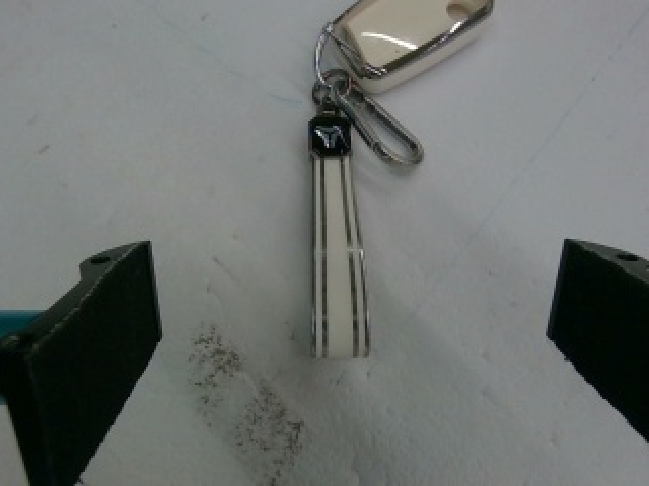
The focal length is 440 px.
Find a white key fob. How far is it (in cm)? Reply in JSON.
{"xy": [396, 35], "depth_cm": 17.4}
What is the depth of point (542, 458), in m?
0.137
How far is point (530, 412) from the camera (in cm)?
14.1
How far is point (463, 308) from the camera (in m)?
0.152
